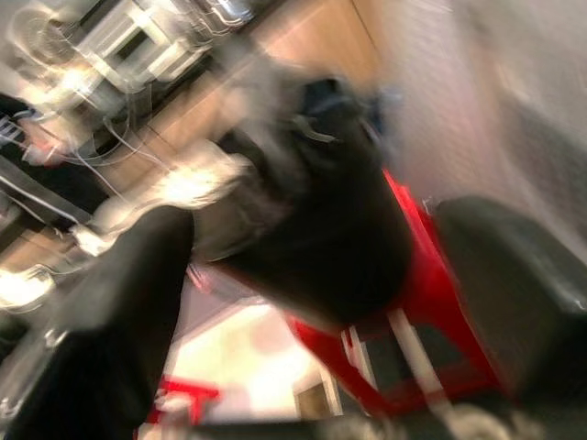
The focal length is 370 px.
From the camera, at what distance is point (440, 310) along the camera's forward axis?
53.1cm

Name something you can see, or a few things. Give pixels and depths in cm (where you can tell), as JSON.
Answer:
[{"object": "bucket", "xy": [321, 229]}, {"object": "red stool", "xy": [431, 302], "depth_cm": 51.9}]

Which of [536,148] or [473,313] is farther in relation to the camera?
[536,148]

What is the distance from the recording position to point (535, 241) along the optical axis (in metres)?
0.07

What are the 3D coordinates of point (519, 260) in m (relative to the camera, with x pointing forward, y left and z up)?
(0.067, -0.041, -0.008)

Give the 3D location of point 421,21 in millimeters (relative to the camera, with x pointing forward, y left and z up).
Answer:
(244, -84, 128)

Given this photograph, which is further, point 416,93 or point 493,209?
point 416,93

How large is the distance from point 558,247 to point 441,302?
19.59 inches

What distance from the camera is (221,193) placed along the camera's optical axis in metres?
0.24

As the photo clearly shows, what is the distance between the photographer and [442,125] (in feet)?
0.94

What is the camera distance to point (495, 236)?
7.3 centimetres

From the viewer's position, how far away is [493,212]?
8.0 cm

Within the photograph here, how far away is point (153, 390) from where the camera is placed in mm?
73

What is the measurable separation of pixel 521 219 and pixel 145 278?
76 mm

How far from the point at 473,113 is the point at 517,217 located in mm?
203

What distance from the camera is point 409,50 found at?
273mm

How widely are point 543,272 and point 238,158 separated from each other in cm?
21.9

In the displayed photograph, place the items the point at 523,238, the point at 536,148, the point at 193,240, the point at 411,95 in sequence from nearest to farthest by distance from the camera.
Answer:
the point at 523,238 → the point at 193,240 → the point at 536,148 → the point at 411,95
